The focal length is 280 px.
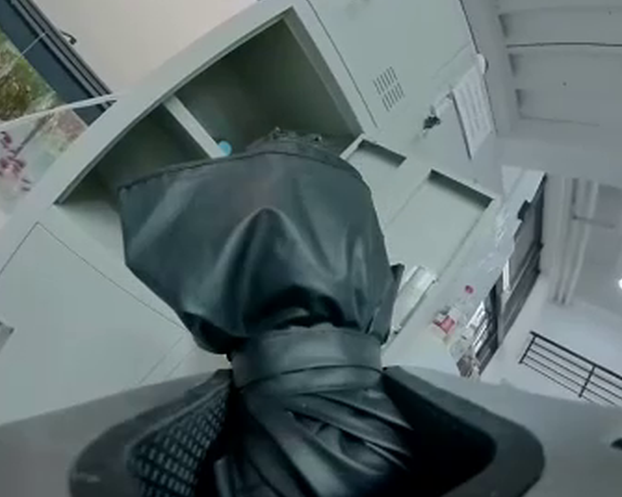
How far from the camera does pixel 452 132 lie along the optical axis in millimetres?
623

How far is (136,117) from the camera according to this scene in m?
0.282

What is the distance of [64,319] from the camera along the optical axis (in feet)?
0.978

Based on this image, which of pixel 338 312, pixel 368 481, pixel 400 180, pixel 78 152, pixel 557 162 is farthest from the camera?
pixel 557 162

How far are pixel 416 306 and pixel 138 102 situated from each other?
42.1cm

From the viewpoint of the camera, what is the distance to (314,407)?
0.286ft

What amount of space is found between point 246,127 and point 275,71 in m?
0.258

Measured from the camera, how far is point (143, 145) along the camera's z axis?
626 millimetres

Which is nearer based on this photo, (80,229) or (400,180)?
(80,229)

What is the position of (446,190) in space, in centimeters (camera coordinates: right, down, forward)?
(20.9, -8.9, 40.3)

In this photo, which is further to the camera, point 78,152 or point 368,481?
point 78,152

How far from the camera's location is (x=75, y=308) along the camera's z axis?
11.99 inches

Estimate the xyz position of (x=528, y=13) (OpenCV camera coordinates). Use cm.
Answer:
(118.4, -125.0, 100.0)

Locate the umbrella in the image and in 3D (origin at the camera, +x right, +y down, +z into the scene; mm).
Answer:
(266, 264), at (-15, 6, 96)

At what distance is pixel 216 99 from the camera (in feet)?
2.229

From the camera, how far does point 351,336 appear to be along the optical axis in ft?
0.323

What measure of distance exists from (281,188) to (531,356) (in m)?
6.719

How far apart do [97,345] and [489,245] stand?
1185 mm
